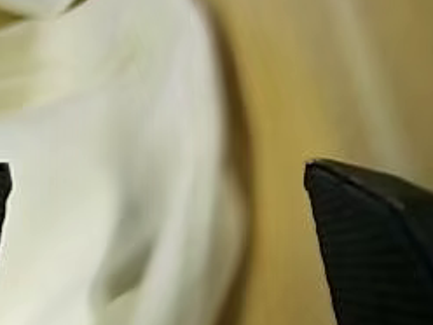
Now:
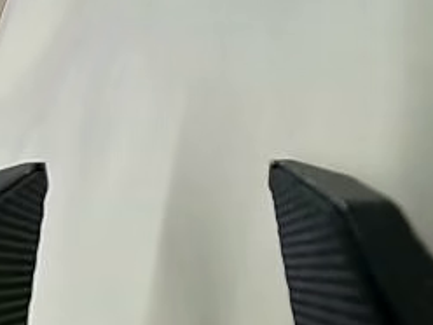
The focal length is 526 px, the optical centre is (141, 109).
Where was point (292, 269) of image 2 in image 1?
on the gripper
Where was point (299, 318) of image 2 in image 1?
on the gripper
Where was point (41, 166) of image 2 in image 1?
on the gripper
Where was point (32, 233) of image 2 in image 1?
on the gripper
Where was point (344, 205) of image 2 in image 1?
on the gripper
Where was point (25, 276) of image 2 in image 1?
on the gripper
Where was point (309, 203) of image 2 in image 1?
on the gripper
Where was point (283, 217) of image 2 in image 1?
on the gripper
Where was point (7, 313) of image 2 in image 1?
on the gripper
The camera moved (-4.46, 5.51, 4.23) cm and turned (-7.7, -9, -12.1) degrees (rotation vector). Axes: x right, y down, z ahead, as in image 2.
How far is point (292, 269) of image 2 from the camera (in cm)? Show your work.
Same point in image 1: it moves with the camera, so can't triangulate
Depth ≈ 8.7 cm
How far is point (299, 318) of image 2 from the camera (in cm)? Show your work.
Same point in image 1: it moves with the camera, so can't triangulate
Depth ≈ 8.4 cm
